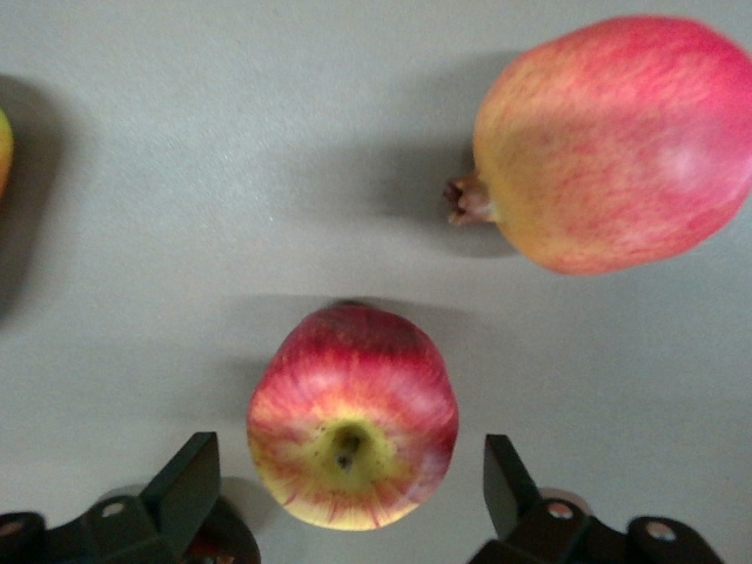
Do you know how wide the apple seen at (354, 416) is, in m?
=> Approx. 0.064m.
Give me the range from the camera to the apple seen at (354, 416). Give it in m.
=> Approx. 0.133m.
